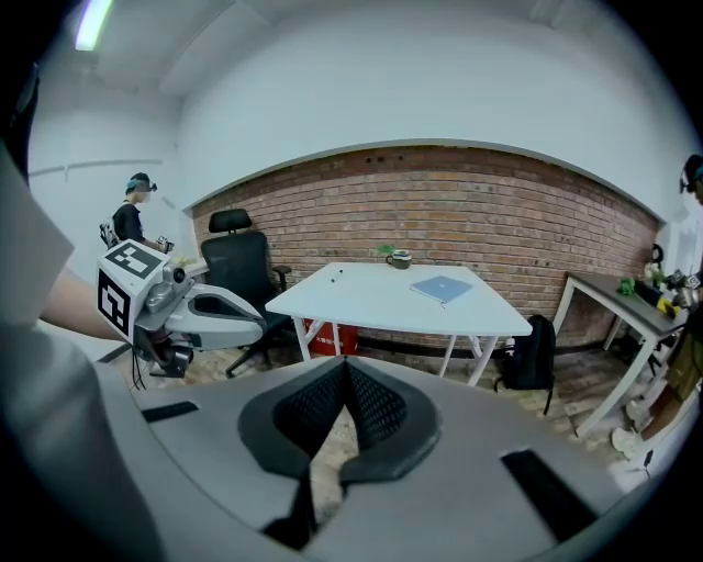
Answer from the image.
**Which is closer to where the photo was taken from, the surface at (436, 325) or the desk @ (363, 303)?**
the surface at (436, 325)

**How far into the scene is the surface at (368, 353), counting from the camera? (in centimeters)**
126.3 cm

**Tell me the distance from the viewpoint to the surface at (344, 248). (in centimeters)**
113.5 cm

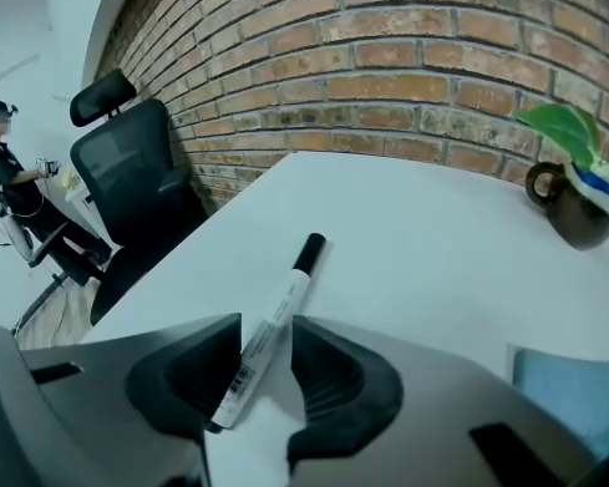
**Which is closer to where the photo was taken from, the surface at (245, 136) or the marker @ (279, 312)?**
the marker @ (279, 312)

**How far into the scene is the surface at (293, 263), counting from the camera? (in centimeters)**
15.3 cm

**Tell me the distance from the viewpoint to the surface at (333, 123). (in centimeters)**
37.2 cm

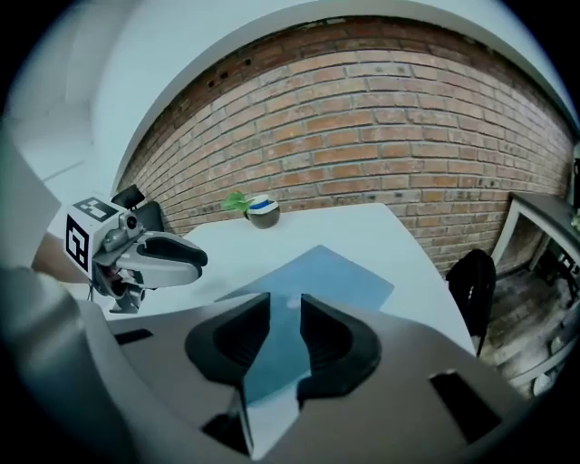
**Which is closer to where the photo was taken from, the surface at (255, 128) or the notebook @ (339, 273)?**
the notebook @ (339, 273)

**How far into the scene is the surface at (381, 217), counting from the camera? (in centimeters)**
31.1 cm

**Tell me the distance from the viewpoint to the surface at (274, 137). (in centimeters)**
46.9 cm

